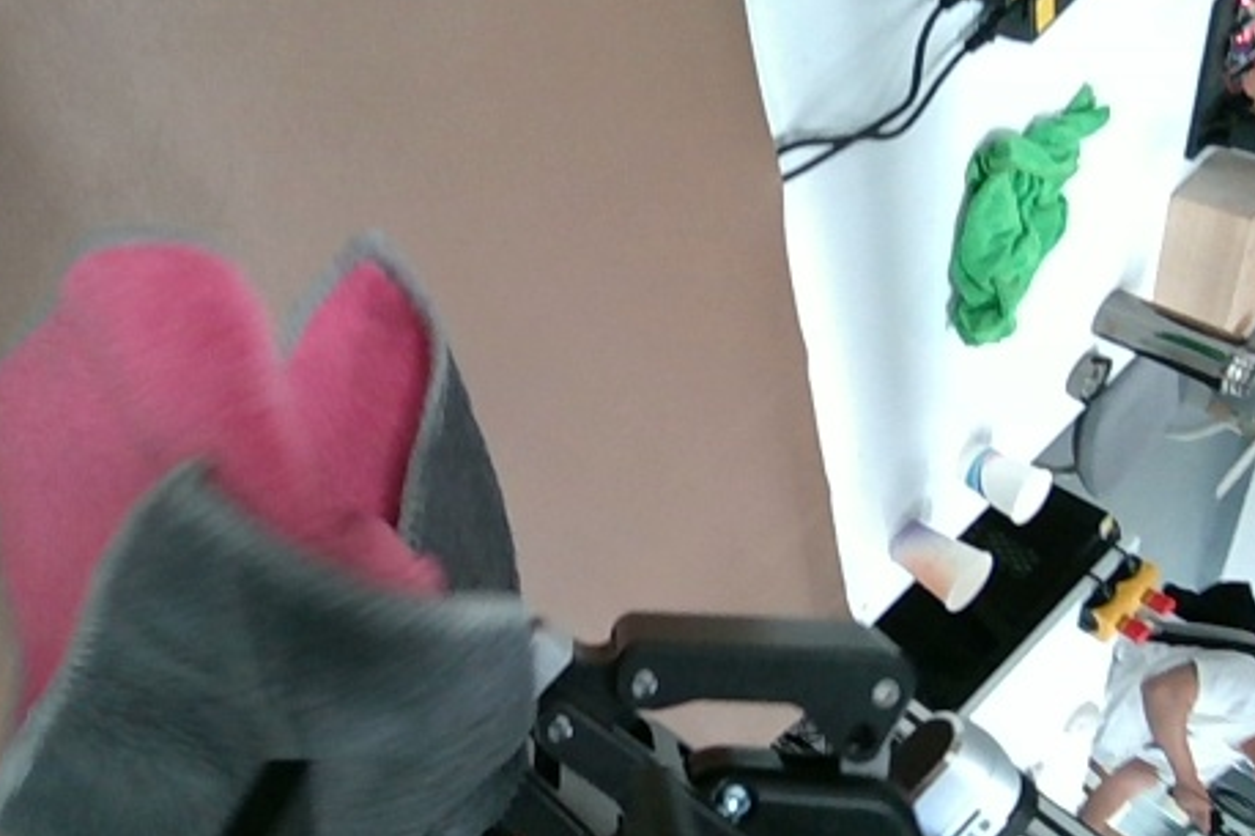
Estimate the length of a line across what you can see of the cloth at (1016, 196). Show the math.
Real size ≈ 21.3 cm
Endpoints: (962, 335), (1048, 116)
Apparent size = √((1048 - 962)² + (335 - 116)²) = 235 px
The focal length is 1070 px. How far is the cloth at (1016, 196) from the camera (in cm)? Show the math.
Depth = focal length × real size / apparent size = 1070 × 21.3 / 235 = 97.0 cm
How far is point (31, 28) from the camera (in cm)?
41.2
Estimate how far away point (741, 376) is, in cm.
84.8
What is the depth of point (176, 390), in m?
0.160
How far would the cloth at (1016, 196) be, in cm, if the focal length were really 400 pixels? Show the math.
Depth = focal length × real size / apparent size = 400 × 21.3 / 235 = 36.3 cm
